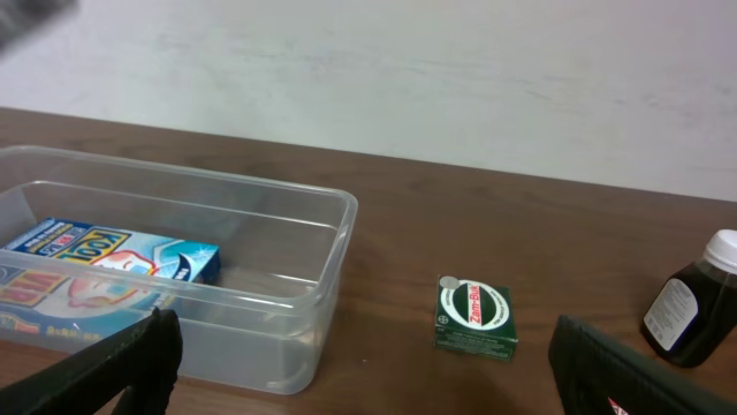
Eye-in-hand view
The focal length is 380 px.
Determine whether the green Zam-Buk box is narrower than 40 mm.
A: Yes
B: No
B
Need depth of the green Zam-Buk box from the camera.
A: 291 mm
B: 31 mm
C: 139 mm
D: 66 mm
A
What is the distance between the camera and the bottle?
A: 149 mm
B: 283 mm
B
